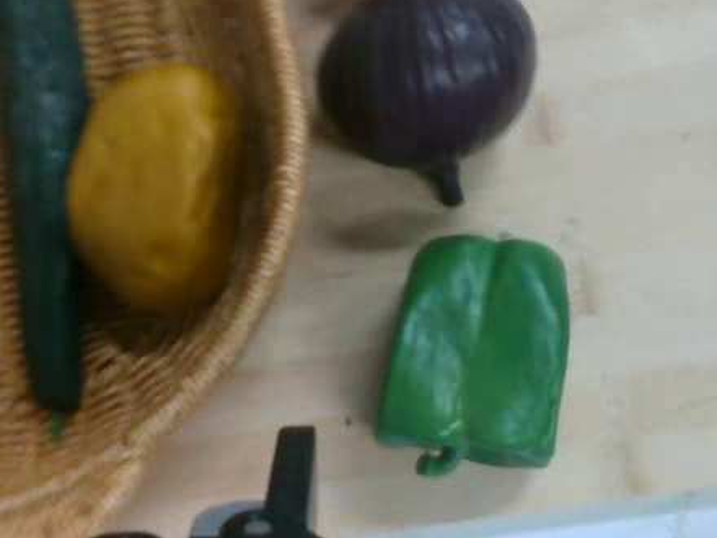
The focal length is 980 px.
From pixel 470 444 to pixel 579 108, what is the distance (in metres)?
0.16

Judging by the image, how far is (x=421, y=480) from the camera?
37.6 cm

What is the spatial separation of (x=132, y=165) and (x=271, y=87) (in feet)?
0.19

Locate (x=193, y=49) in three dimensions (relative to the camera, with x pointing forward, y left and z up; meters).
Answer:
(0.410, 0.068, 0.091)

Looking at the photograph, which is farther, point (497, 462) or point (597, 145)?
point (597, 145)

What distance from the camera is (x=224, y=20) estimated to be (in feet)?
1.29

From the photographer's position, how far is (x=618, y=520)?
0.37 metres

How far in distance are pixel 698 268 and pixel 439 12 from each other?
0.15 m

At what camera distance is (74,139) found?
0.38 metres

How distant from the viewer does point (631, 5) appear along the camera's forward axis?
1.360 feet

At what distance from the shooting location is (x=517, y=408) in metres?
0.33

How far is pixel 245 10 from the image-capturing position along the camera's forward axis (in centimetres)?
37.3

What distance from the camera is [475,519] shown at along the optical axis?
0.37 m

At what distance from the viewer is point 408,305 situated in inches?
13.38

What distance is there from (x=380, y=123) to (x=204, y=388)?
11.1 cm

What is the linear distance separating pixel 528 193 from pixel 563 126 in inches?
1.26

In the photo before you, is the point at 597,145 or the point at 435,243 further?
the point at 597,145

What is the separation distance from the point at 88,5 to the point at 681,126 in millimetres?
251

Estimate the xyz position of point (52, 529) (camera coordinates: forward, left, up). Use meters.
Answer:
(0.339, 0.104, -0.089)

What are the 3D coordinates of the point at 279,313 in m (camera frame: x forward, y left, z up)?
(0.396, 0.032, -0.018)
